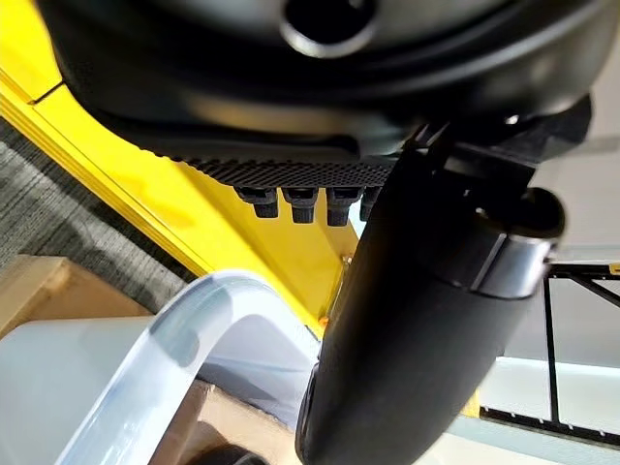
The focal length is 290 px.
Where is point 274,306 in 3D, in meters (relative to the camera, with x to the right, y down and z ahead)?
(-0.035, 0.045, 0.214)

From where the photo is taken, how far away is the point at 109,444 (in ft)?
0.41

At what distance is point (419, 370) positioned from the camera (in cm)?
6.5

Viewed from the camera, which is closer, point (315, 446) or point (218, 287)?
point (315, 446)

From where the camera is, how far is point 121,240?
56.1cm

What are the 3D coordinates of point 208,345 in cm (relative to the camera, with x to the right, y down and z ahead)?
(-6.3, 5.6, 16.2)

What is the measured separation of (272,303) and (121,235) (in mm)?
496

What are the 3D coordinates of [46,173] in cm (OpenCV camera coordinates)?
(-44.9, -11.6, 47.2)

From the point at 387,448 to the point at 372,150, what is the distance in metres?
0.08

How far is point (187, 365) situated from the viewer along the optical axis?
0.493 feet

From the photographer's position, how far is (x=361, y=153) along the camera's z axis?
2.38 inches

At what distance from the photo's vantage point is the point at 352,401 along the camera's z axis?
0.243 feet

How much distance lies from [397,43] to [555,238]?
1.63 inches

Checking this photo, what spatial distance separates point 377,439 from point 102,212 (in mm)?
630

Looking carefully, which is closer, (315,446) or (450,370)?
(450,370)

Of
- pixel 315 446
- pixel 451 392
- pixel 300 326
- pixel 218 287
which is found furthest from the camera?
pixel 300 326

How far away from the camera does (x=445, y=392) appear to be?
6.7 cm

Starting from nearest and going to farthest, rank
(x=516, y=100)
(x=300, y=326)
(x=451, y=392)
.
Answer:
(x=516, y=100)
(x=451, y=392)
(x=300, y=326)

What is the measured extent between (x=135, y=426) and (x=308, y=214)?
5.15 inches

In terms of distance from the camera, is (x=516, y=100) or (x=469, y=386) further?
(x=469, y=386)

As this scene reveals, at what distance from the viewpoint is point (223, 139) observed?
0.06 metres

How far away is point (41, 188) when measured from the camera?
0.47 meters
